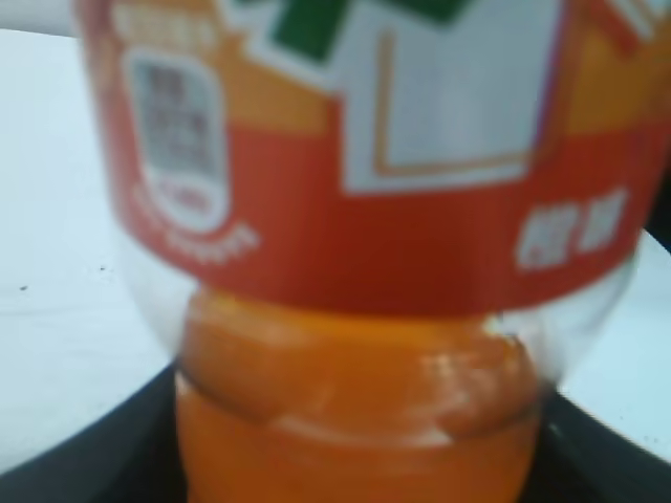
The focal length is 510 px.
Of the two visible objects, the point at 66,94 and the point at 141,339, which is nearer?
the point at 141,339

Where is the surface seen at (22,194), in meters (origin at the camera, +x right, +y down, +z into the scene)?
(-0.155, -0.020, 0.258)

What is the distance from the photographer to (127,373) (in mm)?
169

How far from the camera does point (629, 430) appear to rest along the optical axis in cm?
17.6

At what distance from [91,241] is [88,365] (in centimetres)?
7.8

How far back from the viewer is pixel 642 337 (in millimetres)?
220

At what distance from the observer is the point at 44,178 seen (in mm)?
274

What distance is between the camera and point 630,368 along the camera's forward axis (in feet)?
0.665

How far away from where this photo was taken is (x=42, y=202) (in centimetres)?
25.3

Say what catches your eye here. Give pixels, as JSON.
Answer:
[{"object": "bottle", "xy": [367, 263]}]

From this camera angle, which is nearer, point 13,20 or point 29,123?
point 29,123

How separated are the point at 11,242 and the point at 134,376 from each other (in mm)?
101

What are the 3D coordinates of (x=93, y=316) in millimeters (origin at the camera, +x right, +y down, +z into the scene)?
(-88, 30, 189)

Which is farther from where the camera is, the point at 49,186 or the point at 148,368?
the point at 49,186

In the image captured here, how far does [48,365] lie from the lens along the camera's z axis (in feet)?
0.549

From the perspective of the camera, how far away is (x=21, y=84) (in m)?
0.391

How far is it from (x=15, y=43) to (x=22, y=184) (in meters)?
0.291

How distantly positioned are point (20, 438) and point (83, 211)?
13.1cm
